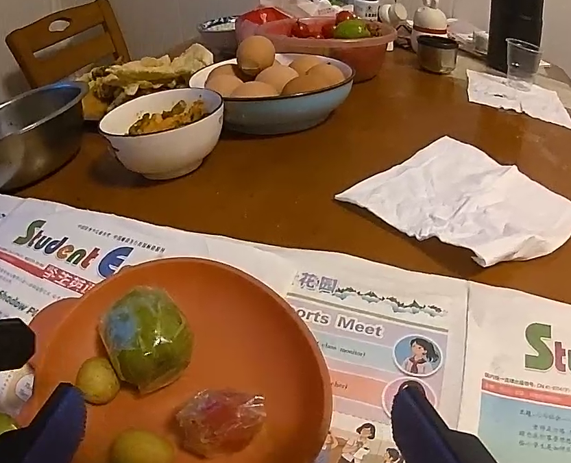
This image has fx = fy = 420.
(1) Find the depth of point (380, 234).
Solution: 29.3 cm.
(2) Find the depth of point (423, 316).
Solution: 23.1 cm.
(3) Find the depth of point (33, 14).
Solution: 107.3 cm.
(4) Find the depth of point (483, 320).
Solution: 22.4 cm.
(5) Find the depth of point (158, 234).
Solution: 29.0 cm.
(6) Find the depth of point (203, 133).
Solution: 34.1 cm.
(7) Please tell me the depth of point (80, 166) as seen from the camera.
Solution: 41.2 cm.
